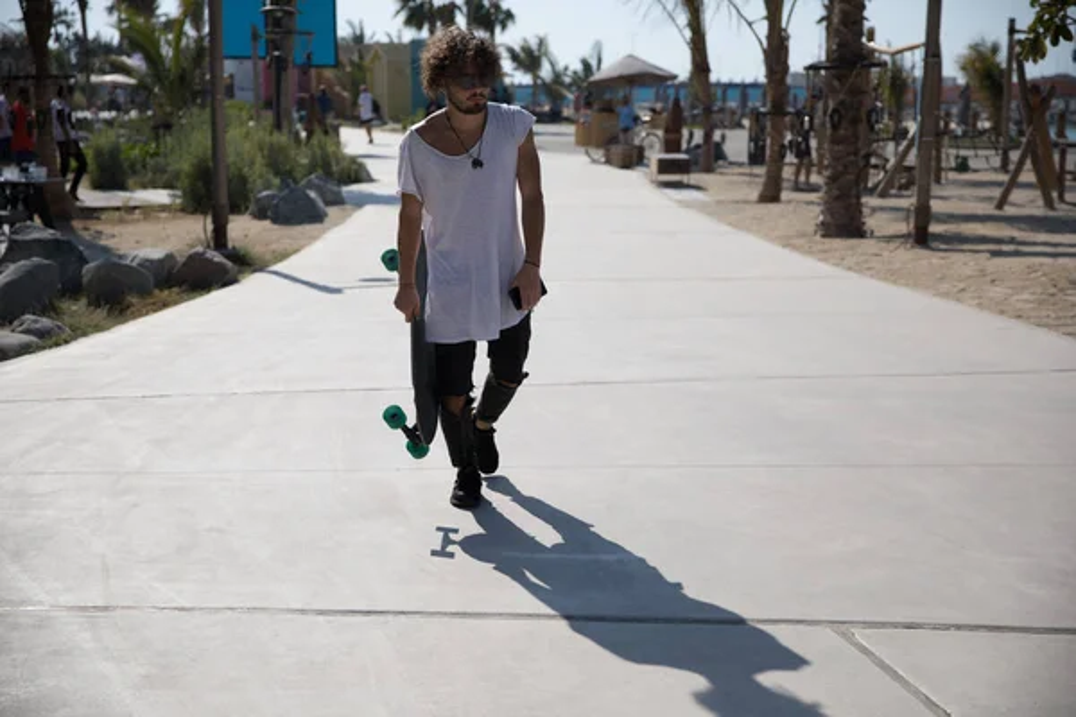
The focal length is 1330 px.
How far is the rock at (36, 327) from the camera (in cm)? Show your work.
Endpoints: (15, 319), (69, 334)
True size ~ 34.0 cm
Size in pixels = sqrt((69 - 15)**2 + (334 - 319)**2) = 56 px
Distance = focal length * true size / size in pixels = 1330 * 34.0 / 56 = 807.5 cm
